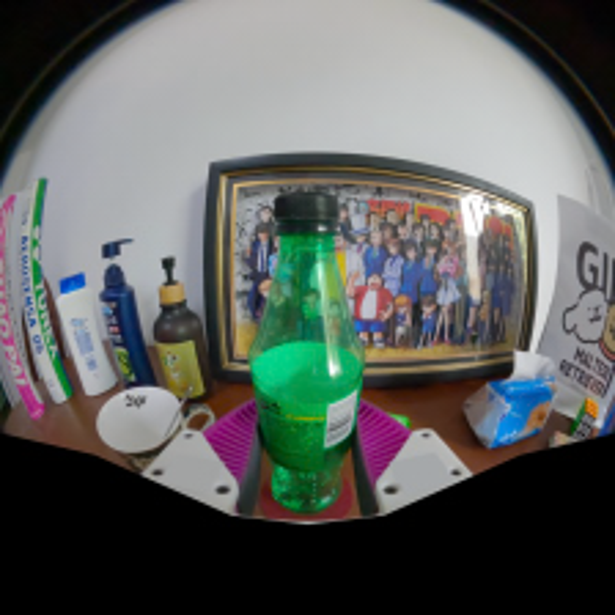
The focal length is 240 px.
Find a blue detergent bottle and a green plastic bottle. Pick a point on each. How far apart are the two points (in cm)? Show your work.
Blue detergent bottle: at (119, 303), depth ≈ 25.4 cm
Green plastic bottle: at (306, 358), depth ≈ 9.0 cm
Difference across the image ≈ 26.0 cm
Depth difference = 25.4 - 9.0 = 16.4 cm
Straight-line distance = sqrt(difference across the image^2 + depth difference^2) = sqrt(26.0^2 + 16.4^2) = 30.7 cm
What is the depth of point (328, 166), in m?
0.304
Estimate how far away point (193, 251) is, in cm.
40.5
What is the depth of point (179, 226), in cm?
39.3
